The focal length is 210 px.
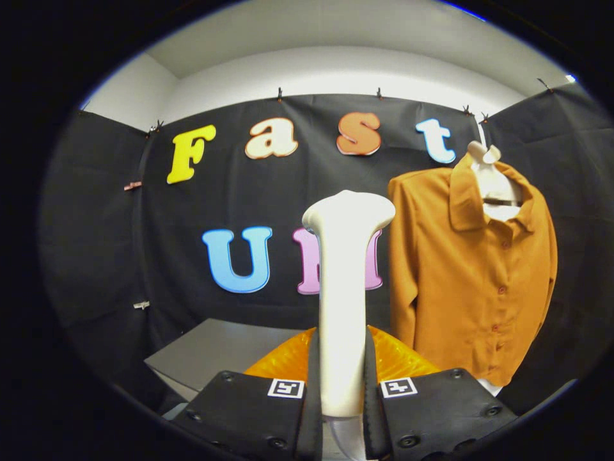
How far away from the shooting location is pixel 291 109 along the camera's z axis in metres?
0.873

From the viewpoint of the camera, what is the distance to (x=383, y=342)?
0.332ft

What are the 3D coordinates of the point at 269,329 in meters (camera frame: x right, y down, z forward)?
(-0.113, 0.304, 0.508)

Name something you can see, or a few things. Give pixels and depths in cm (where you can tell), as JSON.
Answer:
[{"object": "pale wall", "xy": [339, 73]}, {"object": "grey table", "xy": [211, 358], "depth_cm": 35.1}, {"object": "upright garment steamer", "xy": [344, 282], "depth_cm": 12.5}]

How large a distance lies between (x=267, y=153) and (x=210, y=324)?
2.606 ft

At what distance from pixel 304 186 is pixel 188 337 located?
75.9cm

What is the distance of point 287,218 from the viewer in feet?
2.848

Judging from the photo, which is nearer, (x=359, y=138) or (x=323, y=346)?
(x=323, y=346)

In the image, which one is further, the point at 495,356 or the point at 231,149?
the point at 231,149

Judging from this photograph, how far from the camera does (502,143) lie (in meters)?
0.672

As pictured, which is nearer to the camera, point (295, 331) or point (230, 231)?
point (295, 331)

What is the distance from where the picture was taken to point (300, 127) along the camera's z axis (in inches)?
34.19

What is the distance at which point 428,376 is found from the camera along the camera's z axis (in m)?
0.053

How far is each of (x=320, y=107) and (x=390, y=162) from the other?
467 millimetres

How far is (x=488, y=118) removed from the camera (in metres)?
0.725

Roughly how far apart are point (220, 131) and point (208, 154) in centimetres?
15.0

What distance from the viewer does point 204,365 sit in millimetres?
321

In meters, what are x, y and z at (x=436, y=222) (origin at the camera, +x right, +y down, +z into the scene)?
(0.208, -0.017, 0.293)
